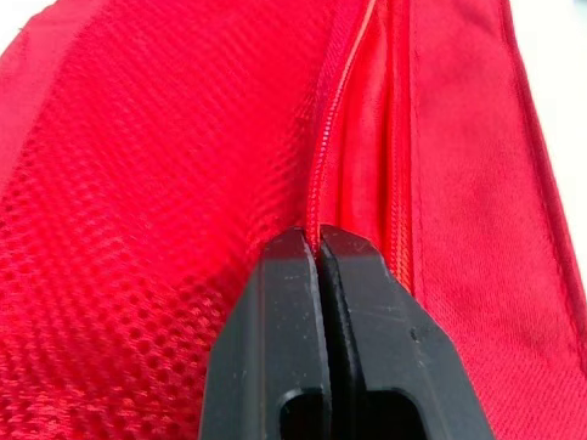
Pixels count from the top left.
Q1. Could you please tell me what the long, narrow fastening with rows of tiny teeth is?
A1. A zipper

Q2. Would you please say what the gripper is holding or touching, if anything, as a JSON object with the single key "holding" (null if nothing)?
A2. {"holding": "zipper edge of the red fabric"}

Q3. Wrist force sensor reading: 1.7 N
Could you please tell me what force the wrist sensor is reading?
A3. The wrist force sensor is reading 1.7 N.

Q4. Between the point at (529, 92) and the long red cloth pouch seen at (96, 184), what's the distance? (in centimeters)
A4. About 13.0 cm.

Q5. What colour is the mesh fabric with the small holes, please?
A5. Red

